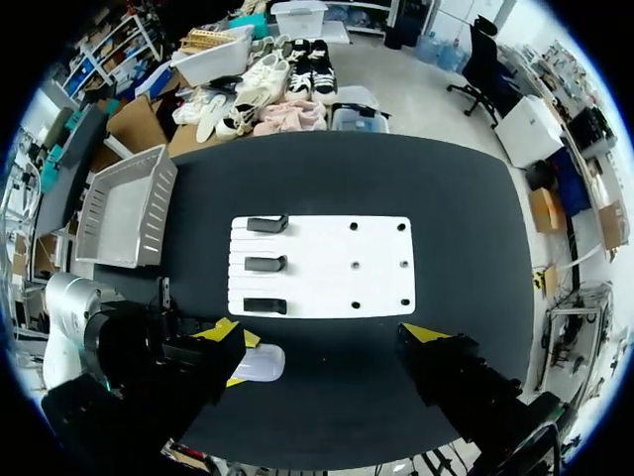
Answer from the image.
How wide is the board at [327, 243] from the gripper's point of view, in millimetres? 161 millimetres.
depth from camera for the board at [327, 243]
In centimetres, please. 32.3 centimetres.
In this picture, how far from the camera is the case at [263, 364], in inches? 5.5 inches.
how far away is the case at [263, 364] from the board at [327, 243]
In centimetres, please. 21.4 centimetres.
